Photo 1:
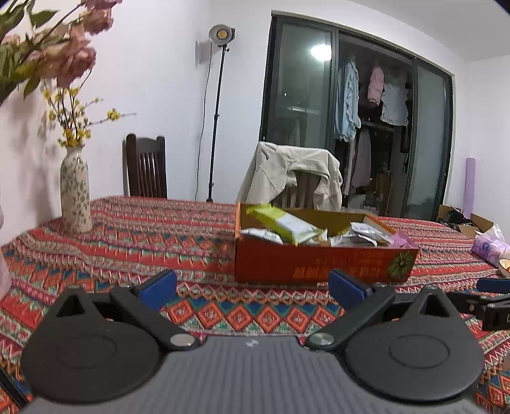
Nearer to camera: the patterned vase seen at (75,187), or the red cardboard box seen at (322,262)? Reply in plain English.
In this photo, of the patterned vase seen at (75,187) and the red cardboard box seen at (322,262), the one closer to the camera is the red cardboard box.

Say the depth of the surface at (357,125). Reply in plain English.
The surface at (357,125) sits 2.51 metres from the camera.

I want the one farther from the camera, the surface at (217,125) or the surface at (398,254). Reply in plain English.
Measured from the camera, the farther of the surface at (217,125) and the surface at (398,254) is the surface at (217,125).

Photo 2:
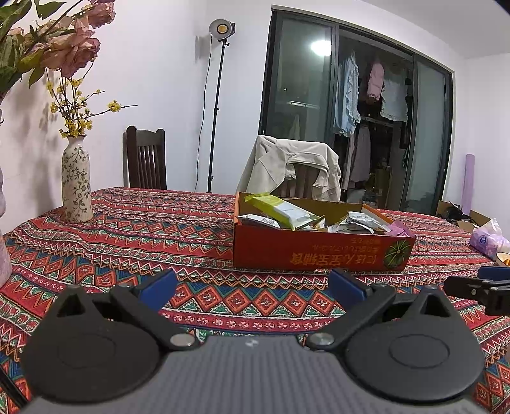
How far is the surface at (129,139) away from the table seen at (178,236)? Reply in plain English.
Measured point to point, the surface at (129,139) and the table seen at (178,236) are 0.61 metres apart.

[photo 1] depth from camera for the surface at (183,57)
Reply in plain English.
The z-distance from the camera to the surface at (183,57) is 1.31 metres.

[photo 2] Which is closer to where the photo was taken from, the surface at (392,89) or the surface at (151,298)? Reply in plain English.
Looking at the surface at (392,89) and the surface at (151,298), what sits nearer the lens is the surface at (151,298).

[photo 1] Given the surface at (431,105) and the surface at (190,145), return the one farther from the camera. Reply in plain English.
Of the surface at (431,105) and the surface at (190,145), the one sitting further away is the surface at (431,105).

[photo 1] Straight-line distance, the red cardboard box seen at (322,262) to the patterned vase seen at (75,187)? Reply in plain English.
The distance from the red cardboard box seen at (322,262) to the patterned vase seen at (75,187) is 0.50 metres.

